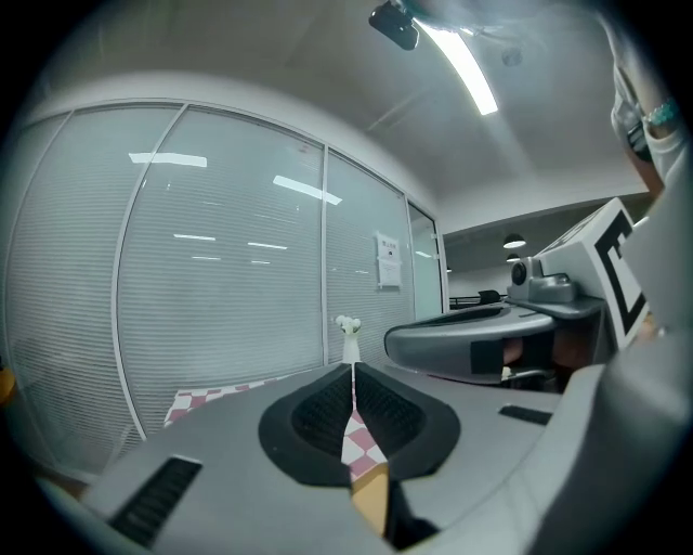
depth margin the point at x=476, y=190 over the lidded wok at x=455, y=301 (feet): not found
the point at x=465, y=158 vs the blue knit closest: not in frame
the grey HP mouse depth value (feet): not in frame
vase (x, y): x=348, y=340
